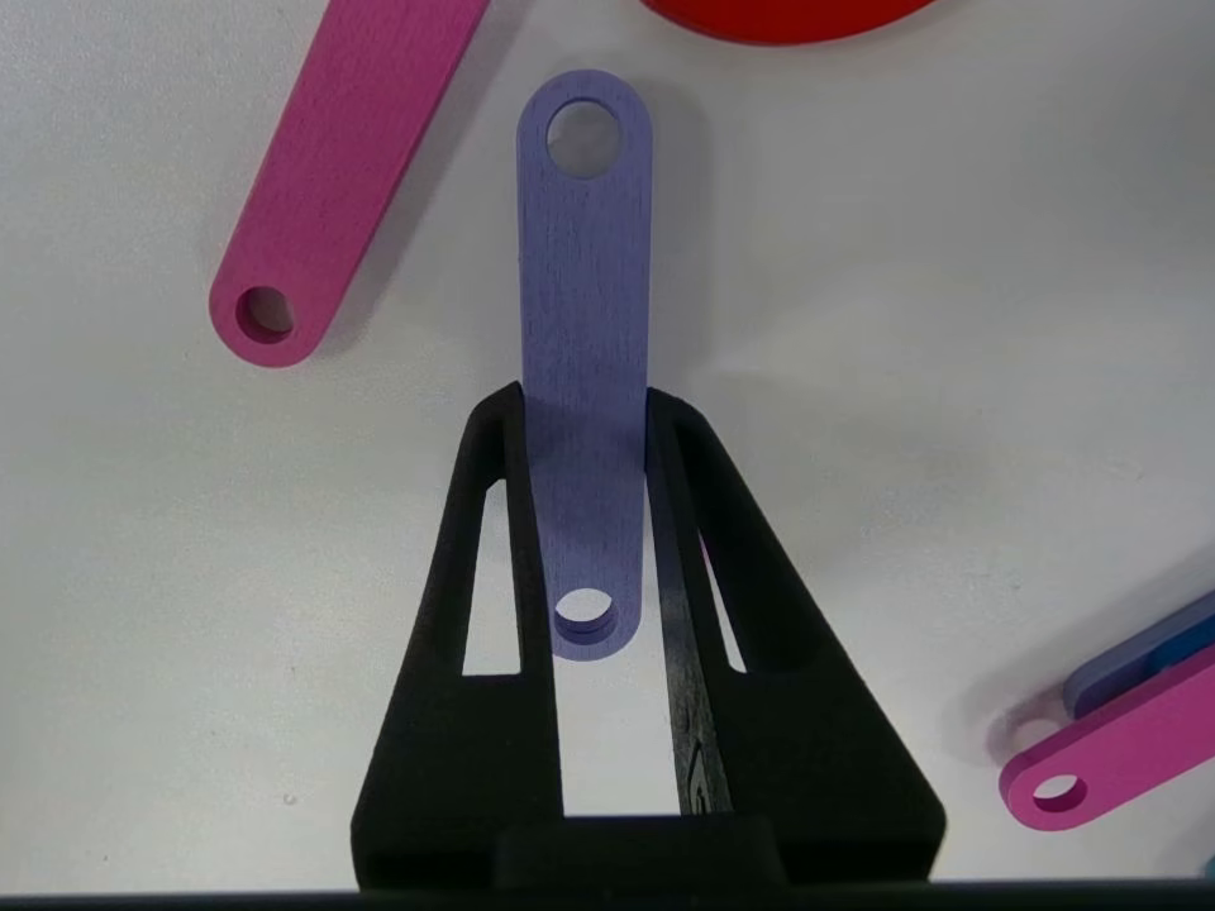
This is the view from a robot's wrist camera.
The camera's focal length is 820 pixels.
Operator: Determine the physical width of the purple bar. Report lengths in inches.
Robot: 0.7
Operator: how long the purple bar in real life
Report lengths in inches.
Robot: 3.4
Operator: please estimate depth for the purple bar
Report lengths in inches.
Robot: 4.5
